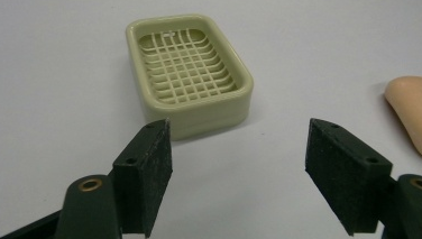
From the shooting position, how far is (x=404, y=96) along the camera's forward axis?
205 mm

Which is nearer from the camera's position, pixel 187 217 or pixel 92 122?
pixel 187 217

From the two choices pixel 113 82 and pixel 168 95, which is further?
pixel 113 82

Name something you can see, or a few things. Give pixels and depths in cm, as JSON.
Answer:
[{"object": "soap dish", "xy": [190, 72], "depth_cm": 21.4}]

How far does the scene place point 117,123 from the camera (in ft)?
0.632

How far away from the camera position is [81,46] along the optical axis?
0.251 meters

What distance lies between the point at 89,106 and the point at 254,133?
13.7 cm

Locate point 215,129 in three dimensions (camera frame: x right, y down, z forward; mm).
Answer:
(3, 8, 194)

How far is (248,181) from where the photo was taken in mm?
169

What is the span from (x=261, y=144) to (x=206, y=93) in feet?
0.194

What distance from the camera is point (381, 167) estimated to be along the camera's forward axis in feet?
0.219

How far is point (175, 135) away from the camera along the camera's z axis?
18.1 cm

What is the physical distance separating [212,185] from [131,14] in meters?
0.237

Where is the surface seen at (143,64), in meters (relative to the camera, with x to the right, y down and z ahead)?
(-0.054, -0.044, 0.194)

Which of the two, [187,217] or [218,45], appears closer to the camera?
[187,217]

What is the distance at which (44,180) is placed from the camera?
16.0cm

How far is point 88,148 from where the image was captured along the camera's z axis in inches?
6.97

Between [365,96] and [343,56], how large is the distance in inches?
2.50
